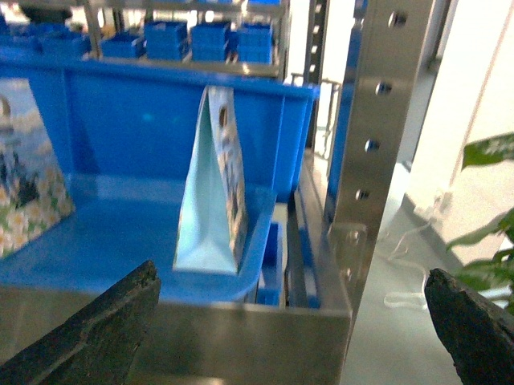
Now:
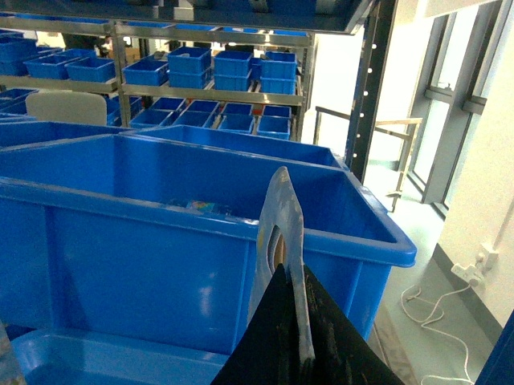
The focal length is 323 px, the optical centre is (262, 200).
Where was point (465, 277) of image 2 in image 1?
[425, 216]
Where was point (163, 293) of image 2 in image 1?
[152, 135]
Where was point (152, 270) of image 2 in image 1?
[143, 117]
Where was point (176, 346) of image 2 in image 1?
[163, 178]
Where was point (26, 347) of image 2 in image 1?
hidden
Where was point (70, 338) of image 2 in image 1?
[87, 175]
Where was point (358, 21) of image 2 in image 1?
out of view
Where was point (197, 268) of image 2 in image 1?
[175, 111]
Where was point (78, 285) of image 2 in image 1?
[91, 135]
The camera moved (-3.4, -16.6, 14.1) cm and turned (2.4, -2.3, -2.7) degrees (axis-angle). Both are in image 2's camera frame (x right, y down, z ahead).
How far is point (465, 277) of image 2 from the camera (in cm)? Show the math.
Same point in image 1: (425, 216)
Lens distortion: small
With the camera's turn undone = (425, 216) rotated by (-2.4, 2.3, 2.7) degrees = (441, 238)
Parallax in y = 238 - 277 = -39 px
Pixels from centre = 238 - 200 = 38 px
Depth = (focal length · move down - pixels from centre · move ahead) / parallax = (323 · (-16.6) - 38 · 14.1) / (-39) = (-5361.8 - 535.8) / (-39) = -5897.6 / (-39) = 151.2 cm
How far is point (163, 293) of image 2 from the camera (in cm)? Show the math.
Same point in image 1: (152, 135)
Lens distortion: small
With the camera's turn undone = (152, 135) rotated by (-2.4, 2.3, 2.7) degrees = (170, 145)
Parallax in y = 145 - 293 = -148 px
Pixels from centre = 145 - 200 = -55 px
Depth = (focal length · move down - pixels from centre · move ahead) / parallax = (323 · (-16.6) - (-55) · 14.1) / (-148) = (-5361.8 - (-775.5)) / (-148) = -4586.3 / (-148) = 31.0 cm
